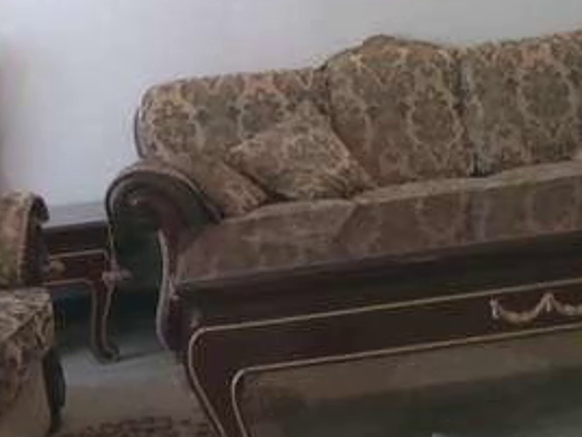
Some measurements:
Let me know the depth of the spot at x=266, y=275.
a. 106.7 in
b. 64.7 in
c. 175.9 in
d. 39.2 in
b
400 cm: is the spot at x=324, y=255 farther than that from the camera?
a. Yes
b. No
b
